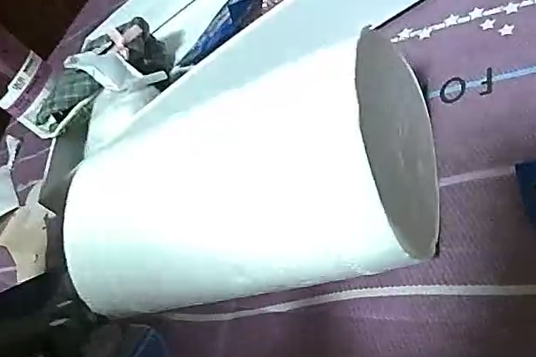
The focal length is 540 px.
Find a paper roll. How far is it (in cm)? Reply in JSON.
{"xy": [304, 176], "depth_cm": 14.5}
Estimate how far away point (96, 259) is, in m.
0.190
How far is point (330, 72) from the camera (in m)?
0.148
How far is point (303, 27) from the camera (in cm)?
24.0
